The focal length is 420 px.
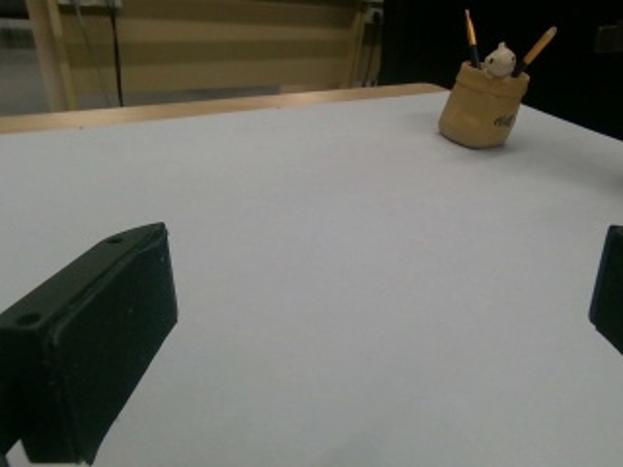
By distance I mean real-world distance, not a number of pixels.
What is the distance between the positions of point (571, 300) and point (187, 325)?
22.5 cm

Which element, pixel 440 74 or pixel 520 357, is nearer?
pixel 520 357

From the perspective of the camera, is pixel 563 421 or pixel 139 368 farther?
pixel 563 421

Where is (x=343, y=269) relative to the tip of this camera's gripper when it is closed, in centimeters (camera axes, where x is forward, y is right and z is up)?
(14.0, 0.3, -1.4)

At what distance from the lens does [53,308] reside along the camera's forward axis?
0.062 metres

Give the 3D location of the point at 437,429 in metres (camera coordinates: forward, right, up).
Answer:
(0.172, 0.052, -0.081)

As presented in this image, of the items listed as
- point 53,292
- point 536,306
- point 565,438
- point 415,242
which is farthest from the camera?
point 415,242

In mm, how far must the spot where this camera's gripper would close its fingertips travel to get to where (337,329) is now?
108

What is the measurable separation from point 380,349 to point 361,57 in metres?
1.941

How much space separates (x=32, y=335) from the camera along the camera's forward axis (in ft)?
0.189

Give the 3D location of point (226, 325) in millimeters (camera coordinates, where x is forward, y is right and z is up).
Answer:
(207, -41, -45)

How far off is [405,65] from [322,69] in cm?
46.0

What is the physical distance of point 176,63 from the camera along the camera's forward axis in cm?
154.8

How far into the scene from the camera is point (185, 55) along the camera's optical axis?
155.3 centimetres

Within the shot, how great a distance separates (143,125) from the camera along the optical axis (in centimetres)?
39.7

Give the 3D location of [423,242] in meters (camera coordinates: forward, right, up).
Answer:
(0.289, 0.078, -0.006)

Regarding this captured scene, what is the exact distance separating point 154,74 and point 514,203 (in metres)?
1.485

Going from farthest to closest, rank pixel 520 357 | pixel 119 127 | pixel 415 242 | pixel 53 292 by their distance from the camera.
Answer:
1. pixel 119 127
2. pixel 415 242
3. pixel 520 357
4. pixel 53 292

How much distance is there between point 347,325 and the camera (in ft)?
0.706

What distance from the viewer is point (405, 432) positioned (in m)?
0.169

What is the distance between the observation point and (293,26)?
1709mm

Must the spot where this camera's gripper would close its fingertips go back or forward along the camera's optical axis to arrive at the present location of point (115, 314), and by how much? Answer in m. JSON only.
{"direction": "back", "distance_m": 0.041}

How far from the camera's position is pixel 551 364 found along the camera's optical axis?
206 millimetres

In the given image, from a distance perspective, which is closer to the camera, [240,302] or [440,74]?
[240,302]

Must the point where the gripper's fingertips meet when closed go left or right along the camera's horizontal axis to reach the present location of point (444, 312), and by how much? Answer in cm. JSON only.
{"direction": "right", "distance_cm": 5.7}

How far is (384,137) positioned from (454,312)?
0.861 feet

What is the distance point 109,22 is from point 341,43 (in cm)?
94.1
